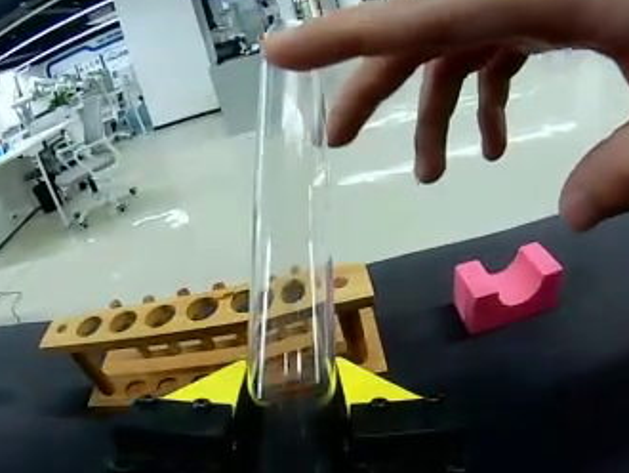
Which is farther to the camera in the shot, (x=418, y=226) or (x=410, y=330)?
(x=418, y=226)

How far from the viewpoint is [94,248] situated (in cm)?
242.0

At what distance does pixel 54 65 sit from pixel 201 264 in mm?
5364

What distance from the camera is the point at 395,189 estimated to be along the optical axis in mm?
2237

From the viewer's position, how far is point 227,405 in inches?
3.23

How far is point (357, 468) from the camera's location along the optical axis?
2.66 inches

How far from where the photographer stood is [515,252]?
1.137 ft

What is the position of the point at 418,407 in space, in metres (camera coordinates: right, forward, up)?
(0.023, 0.080, -0.037)

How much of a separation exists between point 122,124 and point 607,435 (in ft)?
18.64

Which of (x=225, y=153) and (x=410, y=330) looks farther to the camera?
(x=225, y=153)

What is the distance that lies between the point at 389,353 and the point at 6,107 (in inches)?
268.11

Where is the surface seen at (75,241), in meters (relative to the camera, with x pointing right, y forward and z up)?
(-1.748, 2.587, -0.053)

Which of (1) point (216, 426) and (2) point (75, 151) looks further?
(2) point (75, 151)

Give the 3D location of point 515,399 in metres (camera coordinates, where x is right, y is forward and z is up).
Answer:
(0.131, 0.225, -0.108)

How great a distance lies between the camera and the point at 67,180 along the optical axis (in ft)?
8.69

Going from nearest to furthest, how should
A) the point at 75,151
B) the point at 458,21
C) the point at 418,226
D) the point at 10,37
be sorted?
the point at 458,21
the point at 418,226
the point at 75,151
the point at 10,37

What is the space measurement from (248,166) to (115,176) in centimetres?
155.8

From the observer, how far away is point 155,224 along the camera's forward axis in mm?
2537

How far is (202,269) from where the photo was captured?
1.97 metres

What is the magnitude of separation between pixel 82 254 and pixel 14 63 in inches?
197.34

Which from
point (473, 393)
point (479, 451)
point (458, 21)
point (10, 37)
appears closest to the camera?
point (458, 21)

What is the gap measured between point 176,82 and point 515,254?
5080 millimetres

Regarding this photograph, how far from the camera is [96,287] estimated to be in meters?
2.01
